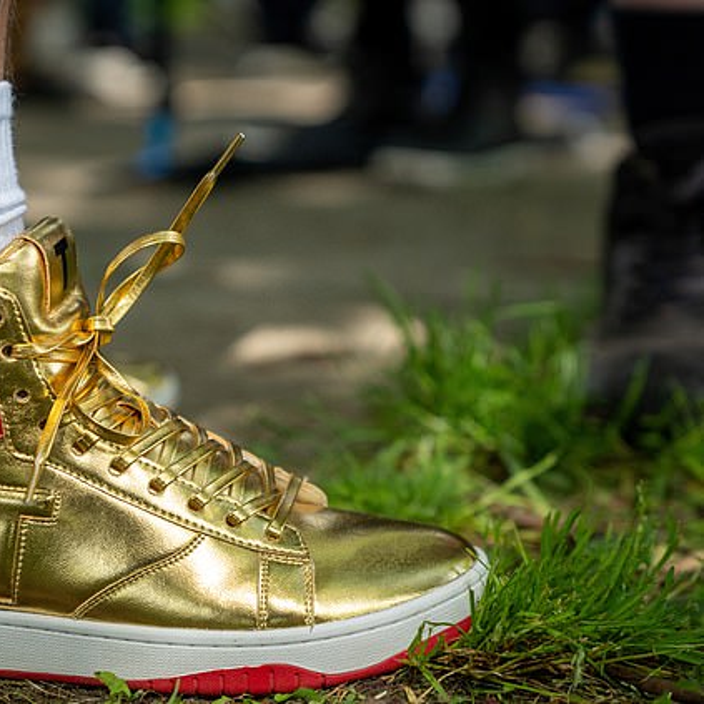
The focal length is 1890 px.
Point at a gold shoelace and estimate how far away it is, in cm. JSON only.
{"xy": [142, 415], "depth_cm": 88.0}
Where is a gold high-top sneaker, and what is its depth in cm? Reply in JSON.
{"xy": [75, 505], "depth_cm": 86.3}
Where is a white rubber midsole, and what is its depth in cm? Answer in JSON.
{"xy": [115, 639], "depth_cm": 86.4}
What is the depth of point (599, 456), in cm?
114.5
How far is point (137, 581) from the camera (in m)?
0.862
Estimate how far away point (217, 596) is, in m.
0.857
